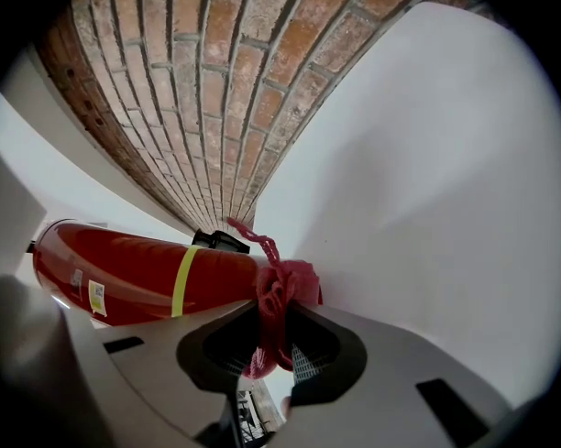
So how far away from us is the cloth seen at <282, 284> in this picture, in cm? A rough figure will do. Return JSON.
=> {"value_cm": 9}
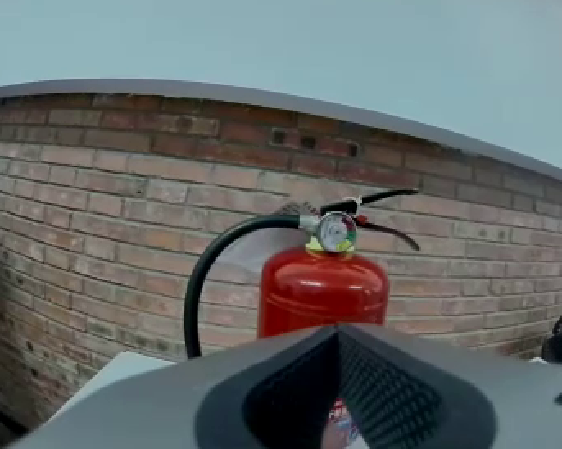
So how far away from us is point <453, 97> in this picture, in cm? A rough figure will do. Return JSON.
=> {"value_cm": 44}
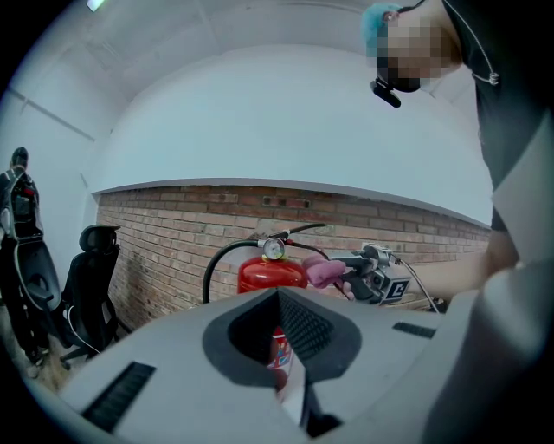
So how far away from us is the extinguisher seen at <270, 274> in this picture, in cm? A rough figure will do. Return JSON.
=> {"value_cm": 20}
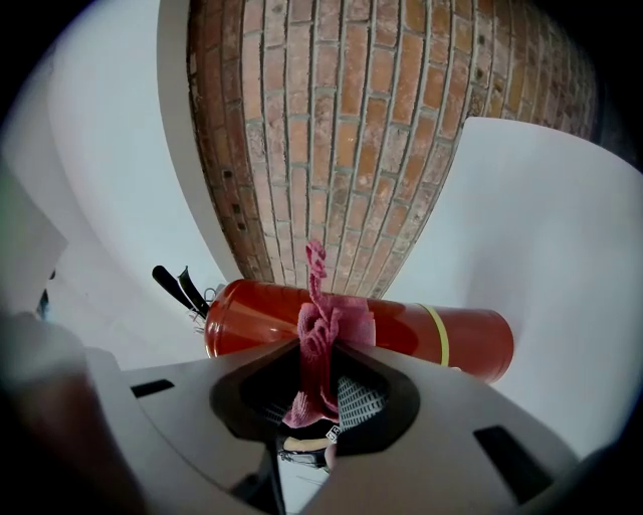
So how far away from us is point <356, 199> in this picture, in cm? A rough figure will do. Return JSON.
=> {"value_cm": 40}
